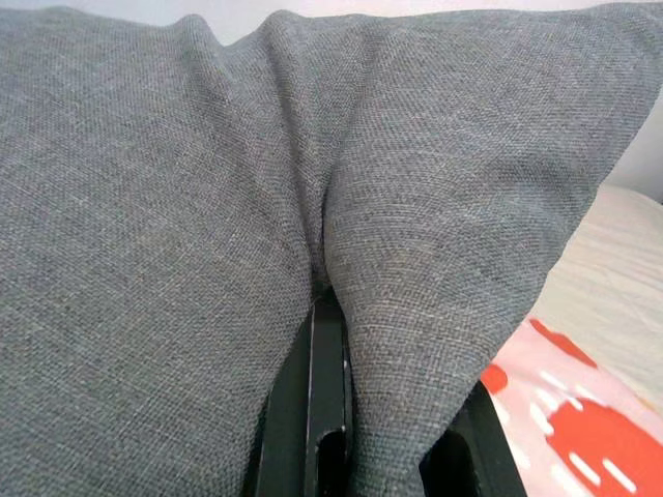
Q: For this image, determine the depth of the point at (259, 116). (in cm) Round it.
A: Approximately 11 cm.
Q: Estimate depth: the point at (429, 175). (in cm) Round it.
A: Approximately 9 cm.
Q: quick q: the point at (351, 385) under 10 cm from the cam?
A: Yes.
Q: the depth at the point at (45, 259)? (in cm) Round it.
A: Approximately 8 cm.
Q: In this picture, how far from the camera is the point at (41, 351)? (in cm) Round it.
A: Approximately 7 cm.
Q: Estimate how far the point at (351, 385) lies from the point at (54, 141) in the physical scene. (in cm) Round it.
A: Approximately 9 cm.
